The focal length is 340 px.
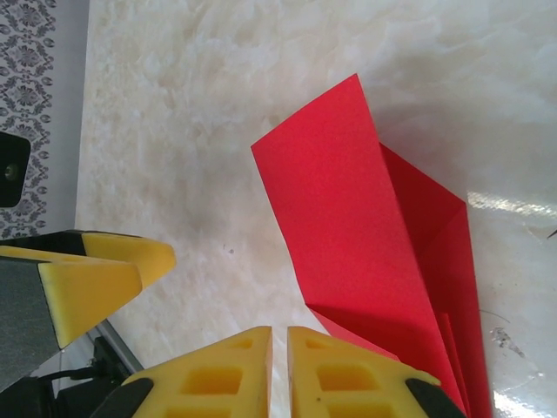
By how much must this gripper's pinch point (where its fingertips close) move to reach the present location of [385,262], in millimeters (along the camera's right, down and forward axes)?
(41, -16, 40)

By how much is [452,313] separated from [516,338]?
0.023 m

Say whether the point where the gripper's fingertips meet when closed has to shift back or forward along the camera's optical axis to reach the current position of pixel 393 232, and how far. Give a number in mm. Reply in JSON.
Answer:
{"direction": "forward", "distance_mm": 31}

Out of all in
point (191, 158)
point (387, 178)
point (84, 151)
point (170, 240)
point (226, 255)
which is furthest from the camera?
point (84, 151)

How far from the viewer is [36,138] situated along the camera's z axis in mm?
545

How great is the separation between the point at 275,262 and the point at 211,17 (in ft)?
0.678

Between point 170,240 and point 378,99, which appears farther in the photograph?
point 170,240

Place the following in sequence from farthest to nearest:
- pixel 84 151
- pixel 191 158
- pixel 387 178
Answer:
pixel 84 151
pixel 191 158
pixel 387 178

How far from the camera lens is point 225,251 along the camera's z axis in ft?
0.867

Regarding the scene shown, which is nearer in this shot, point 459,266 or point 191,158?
point 459,266

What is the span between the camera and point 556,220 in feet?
0.401

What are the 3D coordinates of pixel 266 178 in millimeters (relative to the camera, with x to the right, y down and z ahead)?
(-7, -19, 189)

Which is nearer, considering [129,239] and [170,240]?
[129,239]

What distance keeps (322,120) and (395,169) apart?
50mm

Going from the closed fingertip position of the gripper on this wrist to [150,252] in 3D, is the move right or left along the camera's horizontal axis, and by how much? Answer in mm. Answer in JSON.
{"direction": "left", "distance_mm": 83}

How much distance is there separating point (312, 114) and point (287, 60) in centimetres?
9.7

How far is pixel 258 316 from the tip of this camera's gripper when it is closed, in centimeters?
15.0

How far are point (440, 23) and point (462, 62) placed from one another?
22mm

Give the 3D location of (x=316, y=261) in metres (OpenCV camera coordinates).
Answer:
(0.019, 0.025, 0.173)

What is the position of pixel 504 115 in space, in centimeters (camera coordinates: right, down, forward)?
(8.9, -3.9, 13.4)

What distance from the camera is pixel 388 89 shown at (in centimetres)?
16.9

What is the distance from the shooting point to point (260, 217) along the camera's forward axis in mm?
236

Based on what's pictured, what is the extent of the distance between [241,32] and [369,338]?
0.224 m

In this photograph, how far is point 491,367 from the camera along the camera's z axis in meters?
0.137

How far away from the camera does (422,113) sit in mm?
157

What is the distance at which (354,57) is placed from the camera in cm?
18.3

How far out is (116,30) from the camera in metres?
0.432
